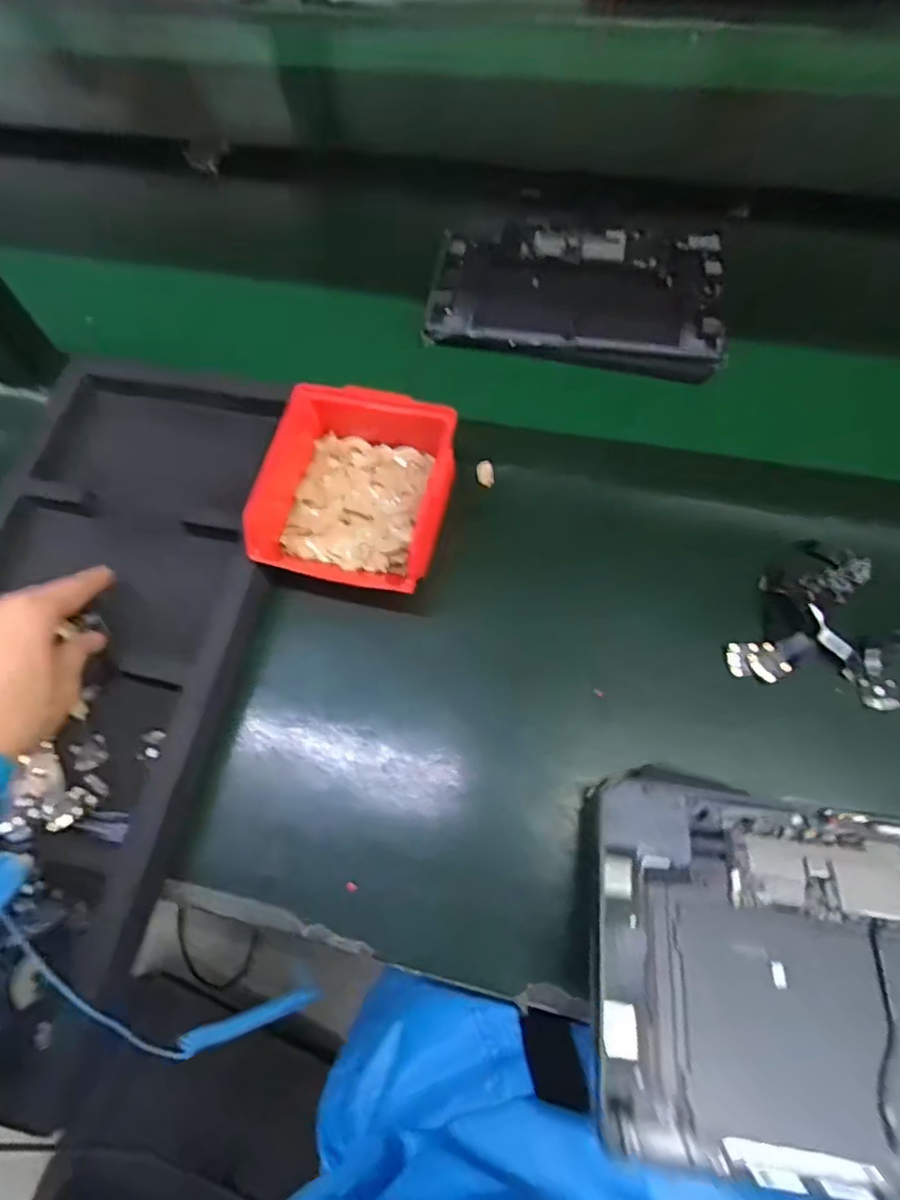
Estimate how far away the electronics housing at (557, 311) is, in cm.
56.1
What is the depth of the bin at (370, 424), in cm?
44.7
